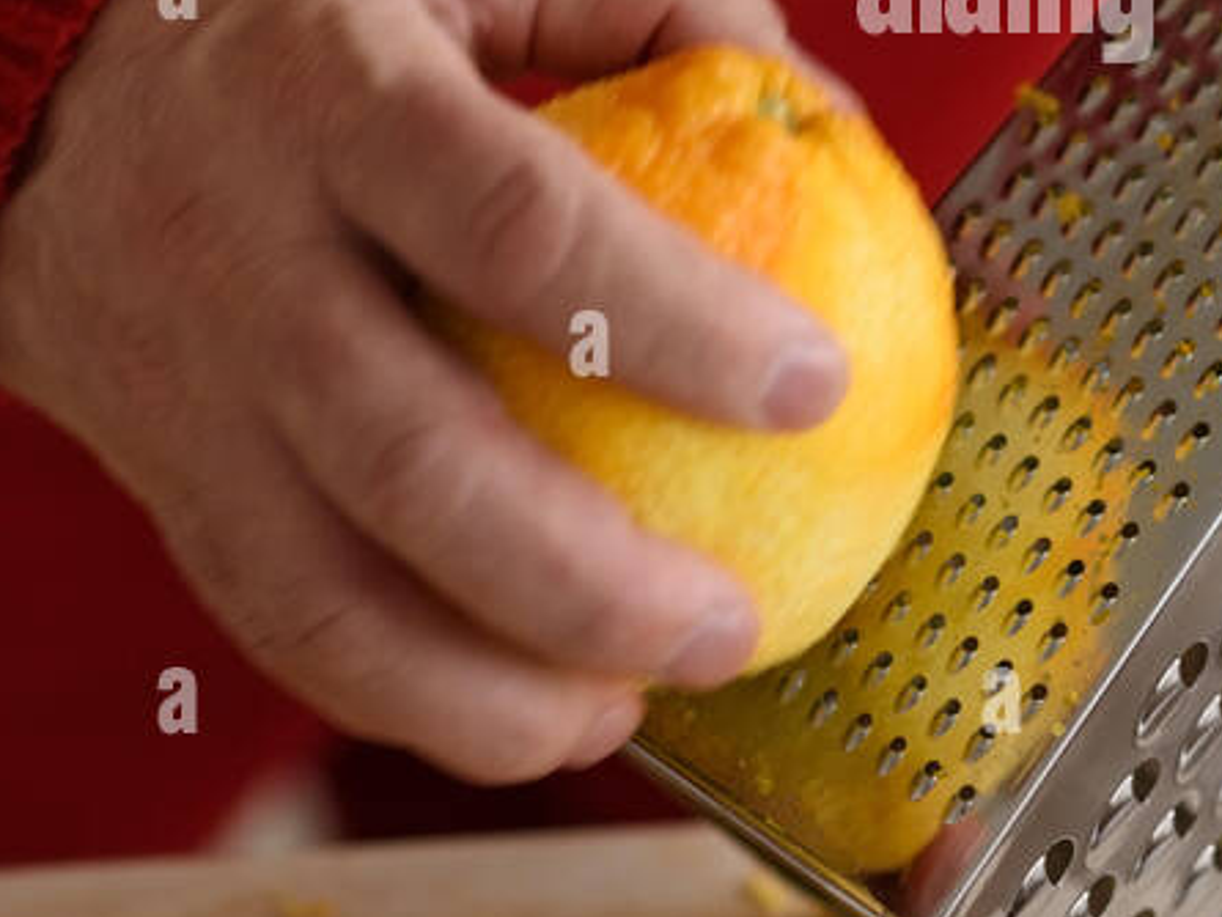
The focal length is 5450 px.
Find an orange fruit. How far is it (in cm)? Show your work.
Pixel: (814, 253)
Edges: (715, 48), (792, 657)
Size in the image = √((792 − 715)² + (657 − 48)²) = 614 px
Physical size ≈ 7.7 cm
Depth = focal length × physical size ÷ size in the image = 5450 × 7.7 ÷ 614 = 68.3 cm
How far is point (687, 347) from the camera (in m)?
0.653
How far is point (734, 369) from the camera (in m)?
0.652
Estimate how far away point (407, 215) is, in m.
0.660
